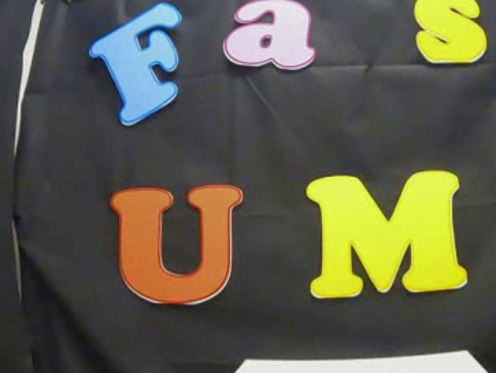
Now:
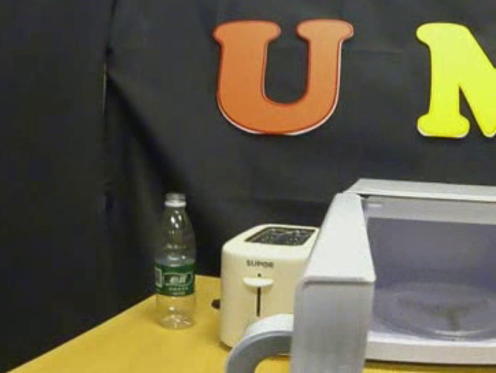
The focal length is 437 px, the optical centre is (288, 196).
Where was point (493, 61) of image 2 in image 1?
[386, 212]
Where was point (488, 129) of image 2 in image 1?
[382, 285]
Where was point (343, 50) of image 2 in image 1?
[234, 217]
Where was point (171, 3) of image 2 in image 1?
[70, 165]
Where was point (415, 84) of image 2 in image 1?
[306, 247]
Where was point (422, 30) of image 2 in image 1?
[312, 187]
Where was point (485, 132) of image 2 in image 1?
[379, 288]
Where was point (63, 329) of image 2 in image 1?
out of view
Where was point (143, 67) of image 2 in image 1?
[49, 234]
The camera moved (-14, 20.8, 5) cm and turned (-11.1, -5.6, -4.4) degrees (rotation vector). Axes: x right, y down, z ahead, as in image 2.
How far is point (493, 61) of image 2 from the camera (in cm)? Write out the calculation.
In image 1: (386, 212)
Lens distortion: too large to triangulate
Estimated depth: about 83.3 cm
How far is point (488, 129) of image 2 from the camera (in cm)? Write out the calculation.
In image 1: (382, 285)
Lens distortion: too large to triangulate
Estimated depth: about 84.5 cm
